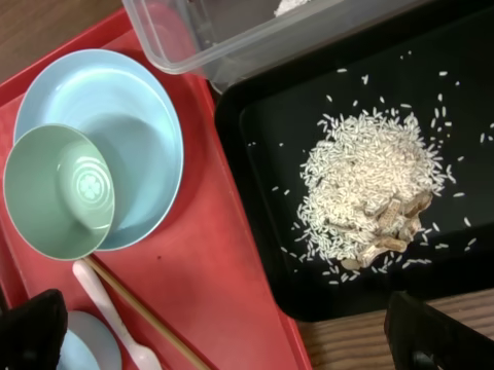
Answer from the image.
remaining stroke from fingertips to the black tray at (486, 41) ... 18.1 centimeters
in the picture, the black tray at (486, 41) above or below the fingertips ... above
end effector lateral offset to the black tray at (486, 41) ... right: 18.1 centimeters
